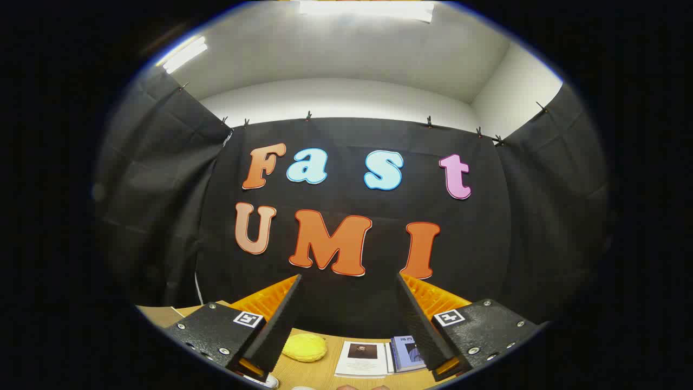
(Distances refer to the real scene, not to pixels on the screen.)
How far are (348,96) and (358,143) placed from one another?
1.65 metres

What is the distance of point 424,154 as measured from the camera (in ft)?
3.33

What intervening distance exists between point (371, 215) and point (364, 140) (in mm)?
578

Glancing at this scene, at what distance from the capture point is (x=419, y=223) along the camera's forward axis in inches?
33.16

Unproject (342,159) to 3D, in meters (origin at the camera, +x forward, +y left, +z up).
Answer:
(1.031, 0.058, 0.291)

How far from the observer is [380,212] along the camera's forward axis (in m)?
0.88

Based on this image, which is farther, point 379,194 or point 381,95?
point 381,95

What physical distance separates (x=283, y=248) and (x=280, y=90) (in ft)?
9.08

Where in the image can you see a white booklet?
[363, 358]

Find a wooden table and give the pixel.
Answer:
[314,373]

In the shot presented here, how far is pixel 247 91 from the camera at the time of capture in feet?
7.15

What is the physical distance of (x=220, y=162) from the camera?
1114mm

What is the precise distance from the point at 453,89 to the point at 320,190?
3.10 meters

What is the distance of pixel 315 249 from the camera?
33.05 inches

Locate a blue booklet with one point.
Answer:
(407,353)

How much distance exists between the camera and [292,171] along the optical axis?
103.6 centimetres

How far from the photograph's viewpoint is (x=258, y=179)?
1.06 meters

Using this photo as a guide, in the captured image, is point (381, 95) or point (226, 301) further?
point (381, 95)

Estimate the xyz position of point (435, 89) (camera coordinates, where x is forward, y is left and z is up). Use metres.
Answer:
(2.184, -1.412, 2.208)

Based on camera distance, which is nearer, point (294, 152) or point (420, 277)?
point (420, 277)
